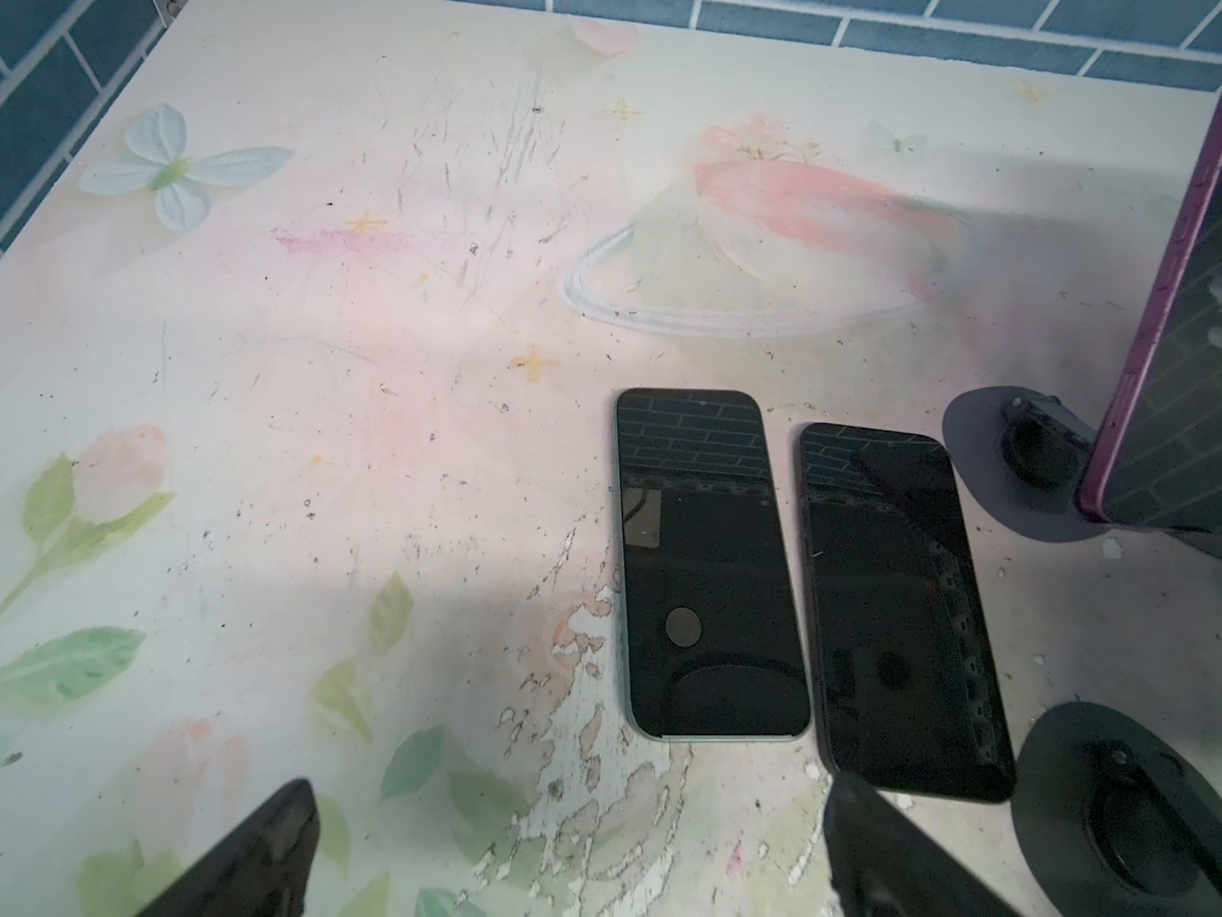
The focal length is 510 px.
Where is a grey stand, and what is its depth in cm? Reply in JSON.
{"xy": [1026, 498], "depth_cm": 25.2}
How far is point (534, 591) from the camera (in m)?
0.219
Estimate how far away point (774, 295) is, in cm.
29.9
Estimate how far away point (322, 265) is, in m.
0.291
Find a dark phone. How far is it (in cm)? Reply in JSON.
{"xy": [910, 708], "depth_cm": 20.3}
